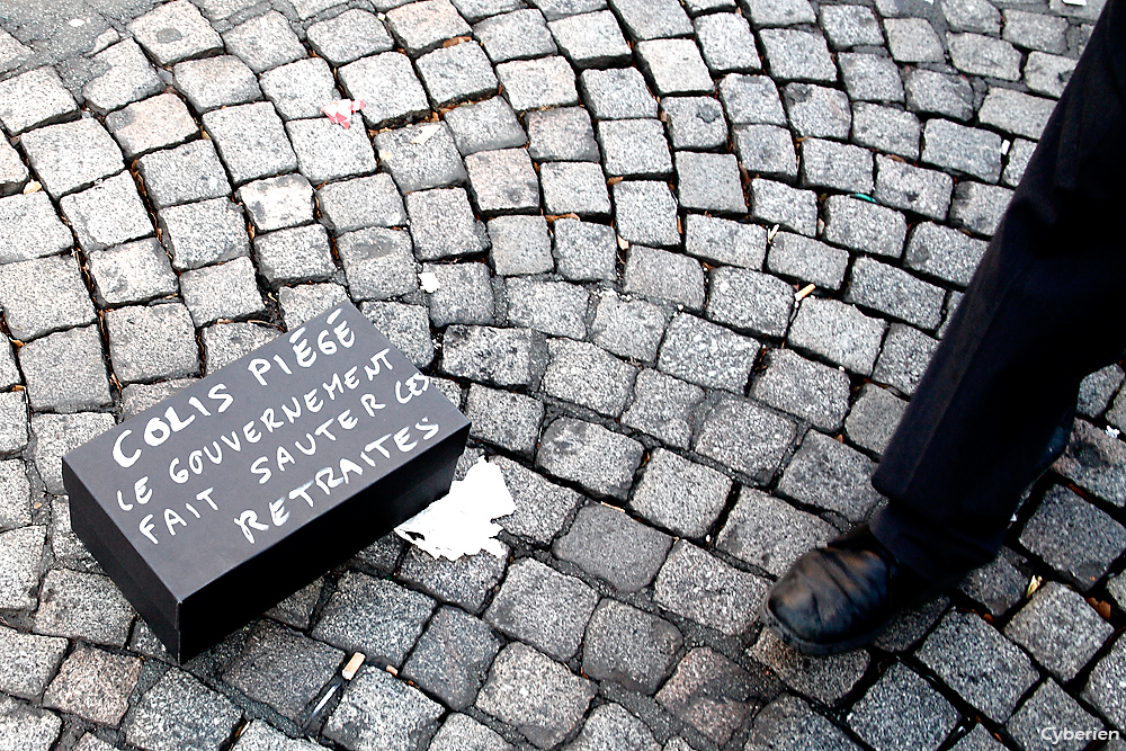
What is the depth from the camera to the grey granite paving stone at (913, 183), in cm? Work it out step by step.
Opposite edges: (876, 179), (950, 200)
Real span across the line of sight ≈ 27.0 cm
Span in pixels = √((950 - 876)² + (200 - 179)²) = 77 px
Focal length ≈ 1020 px
Distance = focal length · real span / span in pixels = 1020 · 27.0 / 77 = 357.7 cm
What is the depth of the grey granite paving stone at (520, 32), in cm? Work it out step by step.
Opposite edges: (482, 44), (548, 29)
Real span across the line of sight ≈ 24.7 cm
Span in pixels = √((548 - 482)² + (44 - 29)²) = 68 px
Distance = focal length · real span / span in pixels = 1020 · 24.7 / 68 = 370.5 cm
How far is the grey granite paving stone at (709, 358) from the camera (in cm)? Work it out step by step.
Opposite edges: (665, 336), (751, 369)
Real span across the line of sight ≈ 27.6 cm
Span in pixels = √((751 - 665)² + (369 - 336)²) = 92 px
Distance = focal length · real span / span in pixels = 1020 · 27.6 / 92 = 306.0 cm
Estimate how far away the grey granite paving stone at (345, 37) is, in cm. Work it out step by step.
Opposite edges: (313, 47), (383, 26)
Real span across the line of sight ≈ 26.1 cm
Span in pixels = √((383 - 313)² + (47 - 26)²) = 73 px
Distance = focal length · real span / span in pixels = 1020 · 26.1 / 73 = 364.7 cm
